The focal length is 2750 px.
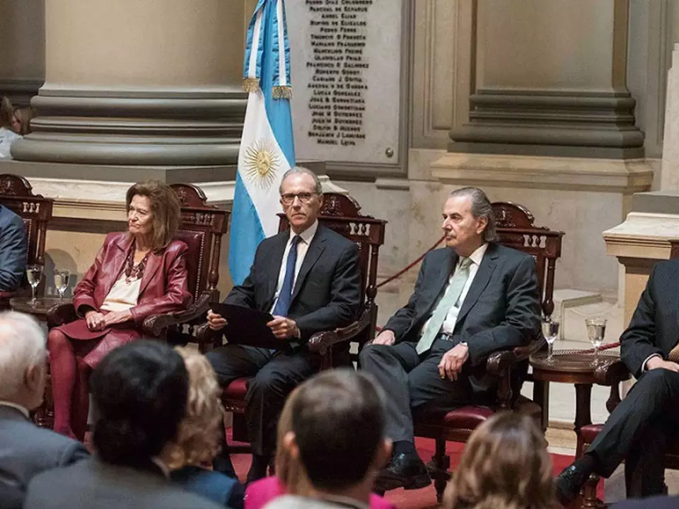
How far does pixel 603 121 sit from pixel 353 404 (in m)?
13.0

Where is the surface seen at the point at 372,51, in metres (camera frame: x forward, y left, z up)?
(20.34, -0.24, 1.51)

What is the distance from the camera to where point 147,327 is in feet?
37.5

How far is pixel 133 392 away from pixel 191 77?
28.9ft

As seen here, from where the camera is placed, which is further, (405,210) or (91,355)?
(405,210)

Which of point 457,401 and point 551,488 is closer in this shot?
point 551,488

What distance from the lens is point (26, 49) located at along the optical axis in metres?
20.1

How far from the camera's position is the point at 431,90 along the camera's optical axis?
20.2m

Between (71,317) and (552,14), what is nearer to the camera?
(71,317)

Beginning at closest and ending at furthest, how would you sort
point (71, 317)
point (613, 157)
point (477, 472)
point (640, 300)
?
point (477, 472) < point (640, 300) < point (71, 317) < point (613, 157)

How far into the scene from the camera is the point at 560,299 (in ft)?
55.9

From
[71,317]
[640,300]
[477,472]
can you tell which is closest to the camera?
[477,472]

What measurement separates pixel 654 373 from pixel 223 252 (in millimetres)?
4886

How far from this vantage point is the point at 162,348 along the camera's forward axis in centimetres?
579

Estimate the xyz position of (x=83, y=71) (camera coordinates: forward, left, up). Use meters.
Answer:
(14.27, 1.33, 0.95)

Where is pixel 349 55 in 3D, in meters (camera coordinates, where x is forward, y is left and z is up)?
(20.45, -0.08, 1.48)

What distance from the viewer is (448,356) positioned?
404 inches

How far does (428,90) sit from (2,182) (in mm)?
7016

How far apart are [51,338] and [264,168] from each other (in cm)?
231

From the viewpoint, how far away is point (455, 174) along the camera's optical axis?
745 inches

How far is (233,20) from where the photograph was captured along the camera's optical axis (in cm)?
1445

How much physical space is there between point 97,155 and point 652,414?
537 cm

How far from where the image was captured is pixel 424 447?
487 inches
